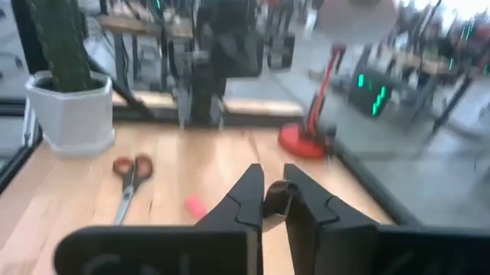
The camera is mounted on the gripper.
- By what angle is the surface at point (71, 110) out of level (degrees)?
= 83
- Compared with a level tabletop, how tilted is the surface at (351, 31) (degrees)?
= 77
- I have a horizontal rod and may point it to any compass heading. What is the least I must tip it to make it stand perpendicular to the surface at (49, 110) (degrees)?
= 1
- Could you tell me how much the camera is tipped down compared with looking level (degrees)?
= 32
